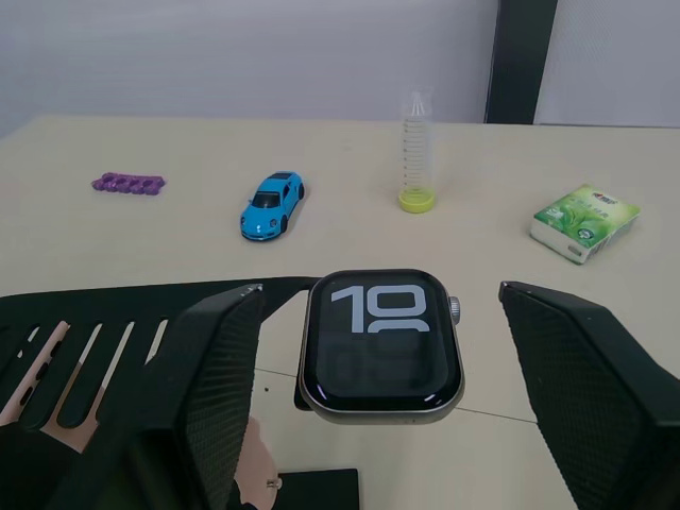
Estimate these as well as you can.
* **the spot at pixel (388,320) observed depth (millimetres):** 102
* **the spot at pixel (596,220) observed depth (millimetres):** 358
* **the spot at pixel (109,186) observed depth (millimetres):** 527
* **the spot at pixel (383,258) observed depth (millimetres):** 386
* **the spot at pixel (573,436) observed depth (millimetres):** 74
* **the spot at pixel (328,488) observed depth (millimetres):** 242
